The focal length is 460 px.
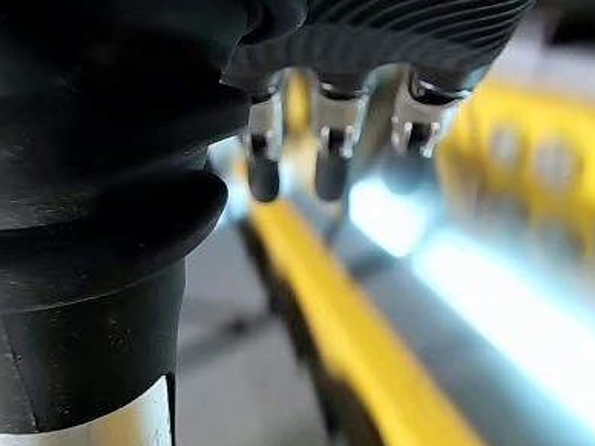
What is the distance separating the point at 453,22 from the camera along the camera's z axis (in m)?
0.099

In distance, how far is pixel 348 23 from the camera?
96 millimetres

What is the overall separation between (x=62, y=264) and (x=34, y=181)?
0.041ft

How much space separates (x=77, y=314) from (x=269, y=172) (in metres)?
0.135

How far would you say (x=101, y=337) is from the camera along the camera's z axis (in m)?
0.073

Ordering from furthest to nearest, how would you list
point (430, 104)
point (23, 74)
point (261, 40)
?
point (430, 104)
point (261, 40)
point (23, 74)

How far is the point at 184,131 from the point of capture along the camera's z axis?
0.202 feet

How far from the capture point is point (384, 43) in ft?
0.340

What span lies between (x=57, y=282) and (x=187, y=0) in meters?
0.039

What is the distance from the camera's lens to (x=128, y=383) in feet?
0.270

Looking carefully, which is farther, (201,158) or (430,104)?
(430,104)

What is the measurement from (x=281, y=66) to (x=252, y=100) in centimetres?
5.4

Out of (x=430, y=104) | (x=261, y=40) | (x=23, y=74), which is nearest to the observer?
(x=23, y=74)

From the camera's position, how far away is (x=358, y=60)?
0.108 meters

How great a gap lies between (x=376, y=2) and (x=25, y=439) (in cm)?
10.3

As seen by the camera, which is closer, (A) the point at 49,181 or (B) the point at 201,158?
(A) the point at 49,181

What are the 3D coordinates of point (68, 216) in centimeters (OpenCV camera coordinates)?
(-3.0, -0.1, 6.0)

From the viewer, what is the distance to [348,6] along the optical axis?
0.300 ft

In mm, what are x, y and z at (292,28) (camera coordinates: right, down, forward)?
(-1, -29, 72)

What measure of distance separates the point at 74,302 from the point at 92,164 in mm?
21

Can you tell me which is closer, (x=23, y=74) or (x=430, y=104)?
(x=23, y=74)

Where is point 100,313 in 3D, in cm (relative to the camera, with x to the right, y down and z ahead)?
(-3.1, 1.4, 7.1)

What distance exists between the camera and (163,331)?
0.275 feet
